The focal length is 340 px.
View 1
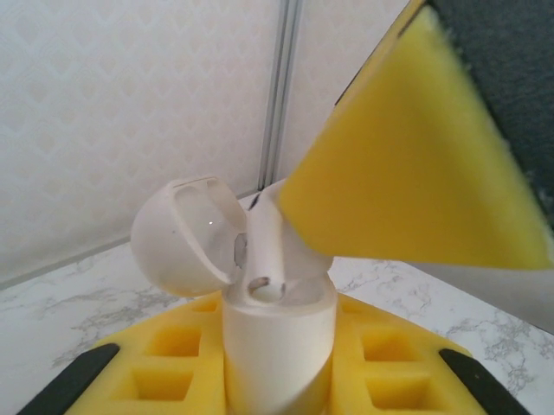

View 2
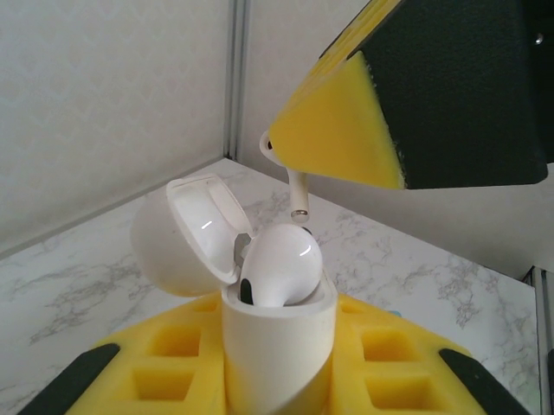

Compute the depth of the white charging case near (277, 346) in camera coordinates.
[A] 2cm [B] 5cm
B
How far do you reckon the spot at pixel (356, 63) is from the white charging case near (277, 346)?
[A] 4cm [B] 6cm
B
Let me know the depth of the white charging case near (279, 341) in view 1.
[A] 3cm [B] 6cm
B
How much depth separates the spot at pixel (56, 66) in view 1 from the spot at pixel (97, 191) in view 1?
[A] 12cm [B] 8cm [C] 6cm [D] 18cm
A
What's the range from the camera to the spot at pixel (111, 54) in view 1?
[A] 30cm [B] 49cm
B
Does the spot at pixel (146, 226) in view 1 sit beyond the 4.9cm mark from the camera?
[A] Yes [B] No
A
